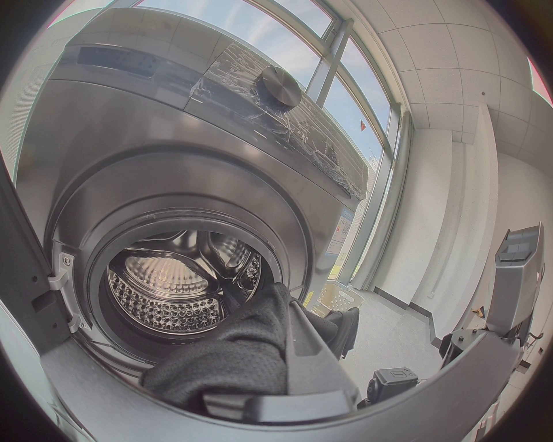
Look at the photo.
| point x=256, y=243 camera depth | 20.5 cm |
| farther item, point x=281, y=191 vs point x=373, y=122 | Point x=373, y=122 |
| straight-line distance point x=256, y=243 to point x=370, y=243 | 209.3 cm |
| point x=370, y=243 depth value | 180.8 cm |
